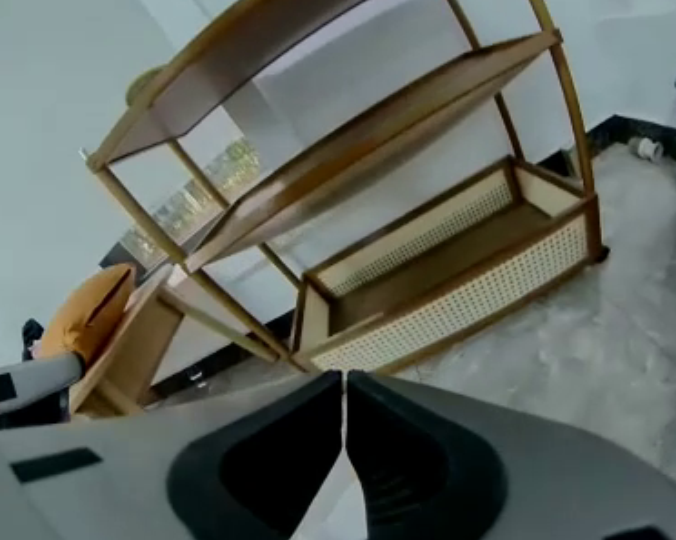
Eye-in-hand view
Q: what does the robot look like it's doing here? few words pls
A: Approaching a shelf, gripper empty
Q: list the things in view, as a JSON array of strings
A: ["wooden shelf unit", "orange cushion-like item", "wooden furniture at left", "black gripper fingers", "grey gripper body", "small white object on floor", "grey floor", "pale wall", "dark baseboard"]
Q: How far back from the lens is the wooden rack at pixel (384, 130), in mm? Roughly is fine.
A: 288 millimetres
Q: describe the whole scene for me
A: A tilted wrist view of a wooden shelf unit with open upper shelves and a bottom bin with perforated-look side panels, standing on a shiny grey floor near a pale wall with dark baseboard. To the left there's a wooden piece of furniture with an orange cushion-like item on it. Black gripper fingers and a grey body fill the bottom of the frame.
